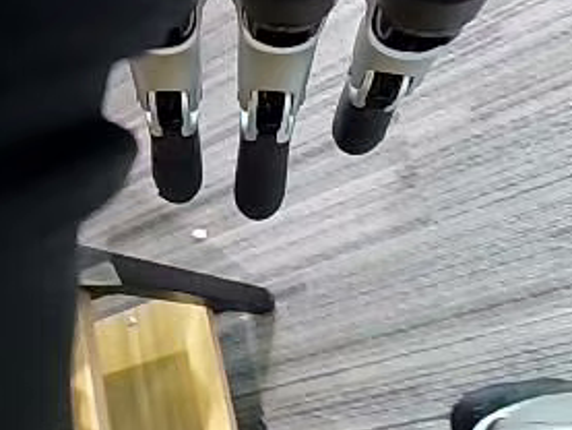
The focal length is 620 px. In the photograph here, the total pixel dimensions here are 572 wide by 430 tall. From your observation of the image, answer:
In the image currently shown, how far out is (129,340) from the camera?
0.59m

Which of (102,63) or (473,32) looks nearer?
(102,63)

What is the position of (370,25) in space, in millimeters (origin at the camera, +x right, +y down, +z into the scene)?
(16, -37, 126)

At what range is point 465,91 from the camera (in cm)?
59.3

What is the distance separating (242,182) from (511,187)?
0.44 metres

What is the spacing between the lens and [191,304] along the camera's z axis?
0.55 meters

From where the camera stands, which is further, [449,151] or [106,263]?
[449,151]

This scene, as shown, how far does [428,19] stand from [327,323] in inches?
20.65

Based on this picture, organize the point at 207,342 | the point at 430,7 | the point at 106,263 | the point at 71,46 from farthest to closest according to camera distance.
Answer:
the point at 207,342
the point at 106,263
the point at 430,7
the point at 71,46

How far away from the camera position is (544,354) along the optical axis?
1.732 feet

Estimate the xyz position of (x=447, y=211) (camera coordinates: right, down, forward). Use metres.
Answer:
(0.144, -0.002, 0.581)

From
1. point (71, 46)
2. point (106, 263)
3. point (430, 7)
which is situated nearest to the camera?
point (71, 46)

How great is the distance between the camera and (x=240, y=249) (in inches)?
26.42

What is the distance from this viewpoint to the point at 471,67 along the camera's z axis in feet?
1.96

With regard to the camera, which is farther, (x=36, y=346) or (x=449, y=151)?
(x=449, y=151)

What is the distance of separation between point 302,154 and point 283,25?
54.4cm

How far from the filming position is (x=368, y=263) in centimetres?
60.5

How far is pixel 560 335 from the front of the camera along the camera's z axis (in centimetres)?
52.5

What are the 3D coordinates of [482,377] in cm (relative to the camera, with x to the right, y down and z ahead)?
(16.5, 13.8, 54.5)

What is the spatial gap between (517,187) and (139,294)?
333 millimetres

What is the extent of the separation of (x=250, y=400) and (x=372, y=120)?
521 mm

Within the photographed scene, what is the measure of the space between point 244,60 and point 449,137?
0.49m

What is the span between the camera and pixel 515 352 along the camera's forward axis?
1.760 ft
